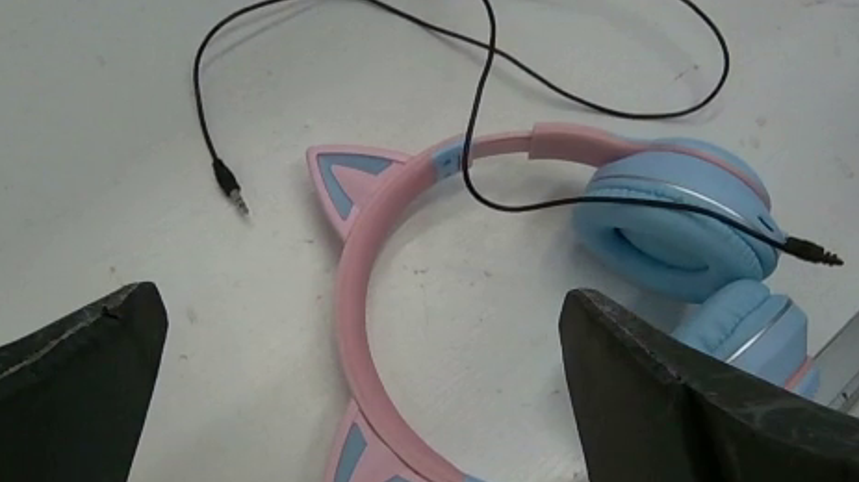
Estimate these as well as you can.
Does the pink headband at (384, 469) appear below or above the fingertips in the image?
The pink headband at (384, 469) appears below the fingertips in the image.
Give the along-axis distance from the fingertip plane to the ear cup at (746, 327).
Estimated 6.7cm.
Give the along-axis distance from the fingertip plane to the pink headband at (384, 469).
Estimated 2.8cm.
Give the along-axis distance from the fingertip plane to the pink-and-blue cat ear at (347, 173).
Estimated 16.0cm.
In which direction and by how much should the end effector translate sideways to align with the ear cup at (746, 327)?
That's 14.6cm to the right.
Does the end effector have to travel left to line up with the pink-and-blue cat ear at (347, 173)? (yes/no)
yes
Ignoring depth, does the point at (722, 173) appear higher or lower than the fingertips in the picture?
The point at (722, 173) is higher in the picture.
